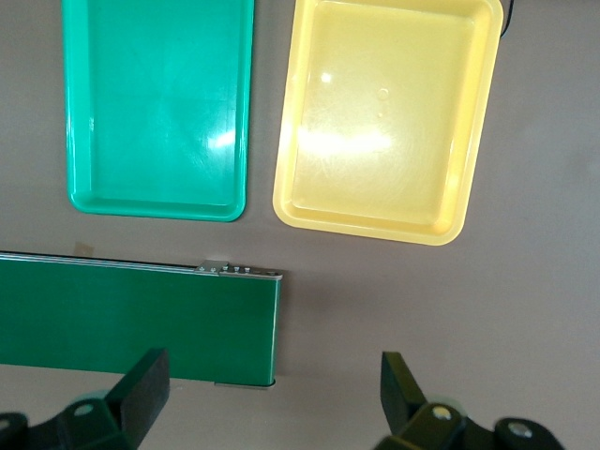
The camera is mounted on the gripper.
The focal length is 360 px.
Report the depth value at the green tray located at (159,104). Use inches. Round it. Say it as you would aloud.
Answer: twenty inches
Report the depth value at the yellow tray located at (383,112). Use inches. Round it. Say it as you would aloud.
Answer: twenty inches
Report the depth value at the long dark-green belt located at (131,319). Use inches. Round it. Say it as you would aloud.
Answer: nineteen inches
Report the depth value at pixel (415,257). Use inches. Round it. Say it as you would aloud.
Answer: twenty-one inches
Report the depth value at pixel (468,345). Use inches. Round it. Say it as you would aloud.
Answer: twenty-two inches
Report the depth value at pixel (62,138). Use inches. Round it. Say it as you would aloud.
Answer: twenty-one inches
